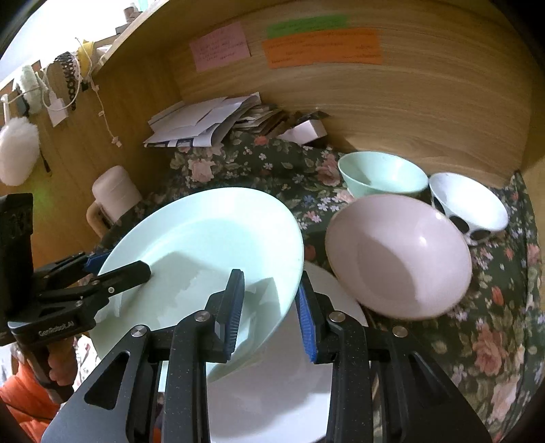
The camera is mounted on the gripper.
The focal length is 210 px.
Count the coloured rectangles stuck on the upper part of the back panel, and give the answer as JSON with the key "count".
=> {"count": 3}
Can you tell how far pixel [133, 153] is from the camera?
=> 37.1 cm
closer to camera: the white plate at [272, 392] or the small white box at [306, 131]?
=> the white plate
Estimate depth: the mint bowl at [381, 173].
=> 32.1 cm
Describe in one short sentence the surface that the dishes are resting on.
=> The dishes rest on a dark cloth with a floral pattern.
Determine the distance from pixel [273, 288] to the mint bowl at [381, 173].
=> 31.0 cm
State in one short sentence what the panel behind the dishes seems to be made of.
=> The panel seems to be made of wood.
